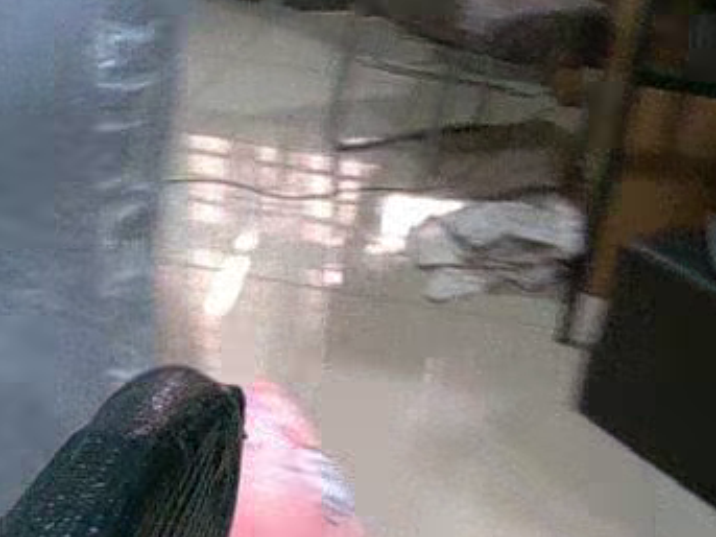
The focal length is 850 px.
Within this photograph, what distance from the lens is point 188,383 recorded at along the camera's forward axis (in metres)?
0.094

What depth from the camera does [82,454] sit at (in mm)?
76

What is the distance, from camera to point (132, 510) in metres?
0.071

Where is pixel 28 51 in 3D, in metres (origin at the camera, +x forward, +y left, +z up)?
(0.215, 0.077, 0.050)

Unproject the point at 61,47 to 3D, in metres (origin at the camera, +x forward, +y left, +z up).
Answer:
(0.219, 0.070, 0.052)

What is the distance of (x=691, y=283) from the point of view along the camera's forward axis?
1.009 m

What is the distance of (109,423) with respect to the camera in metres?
0.082

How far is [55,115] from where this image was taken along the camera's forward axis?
235 millimetres

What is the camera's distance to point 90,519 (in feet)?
0.224

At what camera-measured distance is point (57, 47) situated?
0.716 feet

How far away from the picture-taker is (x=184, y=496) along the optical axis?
8.2 centimetres
